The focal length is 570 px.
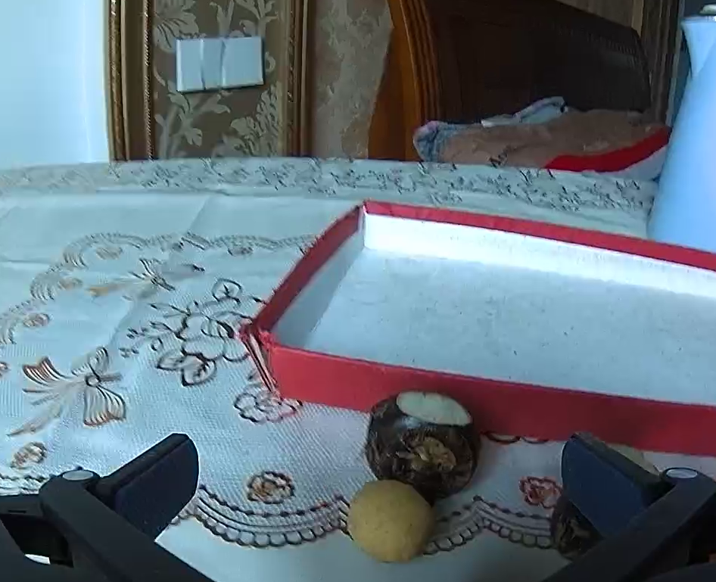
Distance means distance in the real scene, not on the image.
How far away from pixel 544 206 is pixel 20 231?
0.488 metres

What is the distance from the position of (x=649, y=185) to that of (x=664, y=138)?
127.1cm

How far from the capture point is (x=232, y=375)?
26.9 cm

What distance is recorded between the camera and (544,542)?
0.183 meters

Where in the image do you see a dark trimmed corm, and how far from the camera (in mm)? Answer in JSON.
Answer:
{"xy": [423, 441], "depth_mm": 189}

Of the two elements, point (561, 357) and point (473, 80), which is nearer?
point (561, 357)

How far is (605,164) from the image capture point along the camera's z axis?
126.2 cm

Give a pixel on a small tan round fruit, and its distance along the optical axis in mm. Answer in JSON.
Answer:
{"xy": [391, 519], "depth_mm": 170}

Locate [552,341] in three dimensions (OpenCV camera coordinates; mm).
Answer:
(109, 28, 305)

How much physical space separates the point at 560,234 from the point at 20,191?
52.8cm

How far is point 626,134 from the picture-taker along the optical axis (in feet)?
5.039

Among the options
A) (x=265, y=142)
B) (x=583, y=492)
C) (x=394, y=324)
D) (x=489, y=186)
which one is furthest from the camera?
(x=265, y=142)

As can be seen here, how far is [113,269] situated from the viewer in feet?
1.223

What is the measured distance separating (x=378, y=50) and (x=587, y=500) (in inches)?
50.87

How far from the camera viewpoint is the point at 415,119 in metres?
1.215

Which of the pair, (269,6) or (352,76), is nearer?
(269,6)

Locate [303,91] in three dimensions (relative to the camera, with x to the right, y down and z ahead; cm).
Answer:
(-11.0, -39.7, 108.5)

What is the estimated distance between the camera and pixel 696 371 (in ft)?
0.910

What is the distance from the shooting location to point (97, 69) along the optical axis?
0.783m

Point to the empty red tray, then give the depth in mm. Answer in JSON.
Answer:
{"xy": [569, 406], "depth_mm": 215}
